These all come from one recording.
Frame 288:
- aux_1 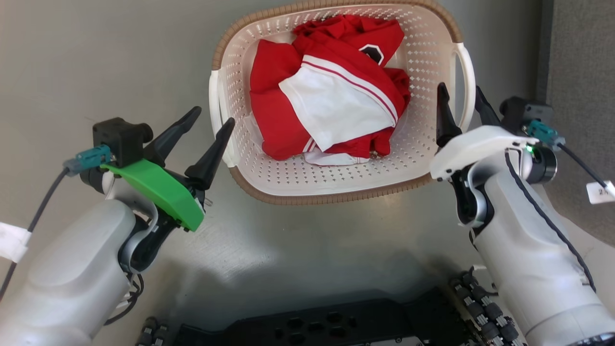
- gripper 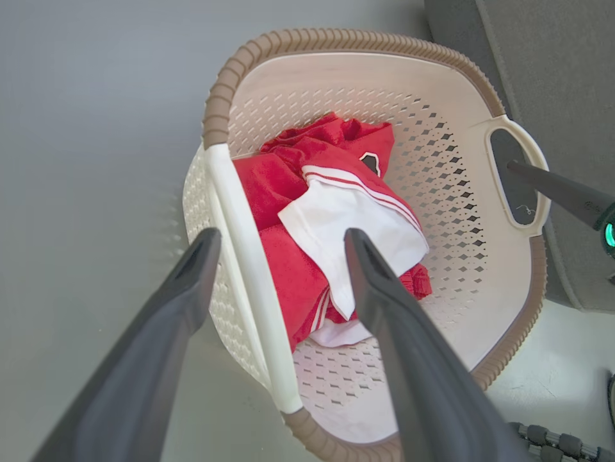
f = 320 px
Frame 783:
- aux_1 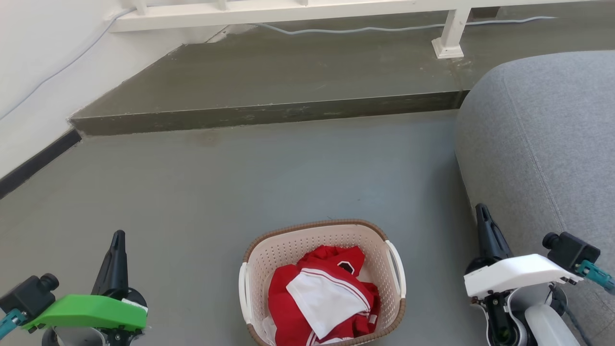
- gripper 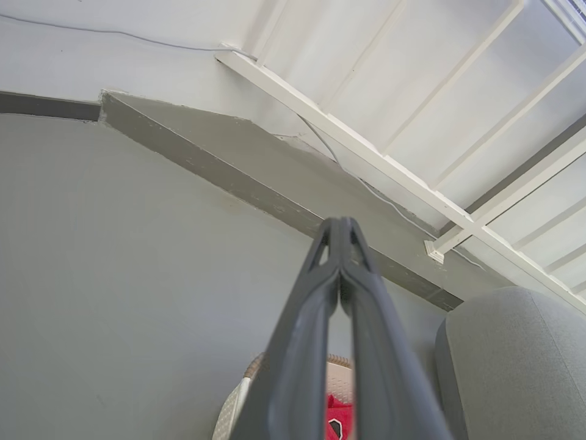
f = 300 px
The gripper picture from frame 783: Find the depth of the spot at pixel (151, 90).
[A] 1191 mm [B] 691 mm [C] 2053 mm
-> [B] 691 mm
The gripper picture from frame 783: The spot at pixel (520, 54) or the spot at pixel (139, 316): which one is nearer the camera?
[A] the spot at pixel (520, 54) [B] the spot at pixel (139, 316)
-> [B] the spot at pixel (139, 316)
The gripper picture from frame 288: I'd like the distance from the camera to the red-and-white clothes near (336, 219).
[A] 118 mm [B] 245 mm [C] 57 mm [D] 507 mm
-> [B] 245 mm
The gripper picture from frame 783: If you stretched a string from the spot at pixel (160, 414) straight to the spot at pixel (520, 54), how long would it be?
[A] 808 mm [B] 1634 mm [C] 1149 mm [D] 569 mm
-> [C] 1149 mm
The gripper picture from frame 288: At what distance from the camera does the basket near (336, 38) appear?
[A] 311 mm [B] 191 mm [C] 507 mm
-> [B] 191 mm
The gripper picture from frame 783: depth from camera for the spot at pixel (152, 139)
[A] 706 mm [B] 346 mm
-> [A] 706 mm
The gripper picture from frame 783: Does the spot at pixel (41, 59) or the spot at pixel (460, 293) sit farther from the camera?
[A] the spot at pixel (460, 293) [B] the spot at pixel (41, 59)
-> [A] the spot at pixel (460, 293)
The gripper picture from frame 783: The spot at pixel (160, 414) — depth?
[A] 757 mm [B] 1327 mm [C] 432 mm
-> [C] 432 mm
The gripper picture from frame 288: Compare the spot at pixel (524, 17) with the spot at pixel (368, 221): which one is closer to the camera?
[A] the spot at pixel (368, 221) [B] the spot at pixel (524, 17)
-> [A] the spot at pixel (368, 221)
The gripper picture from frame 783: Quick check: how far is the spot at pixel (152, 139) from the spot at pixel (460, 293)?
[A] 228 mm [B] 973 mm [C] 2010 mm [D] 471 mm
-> [B] 973 mm
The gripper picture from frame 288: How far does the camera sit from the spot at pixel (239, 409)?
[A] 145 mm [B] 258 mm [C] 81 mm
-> [B] 258 mm
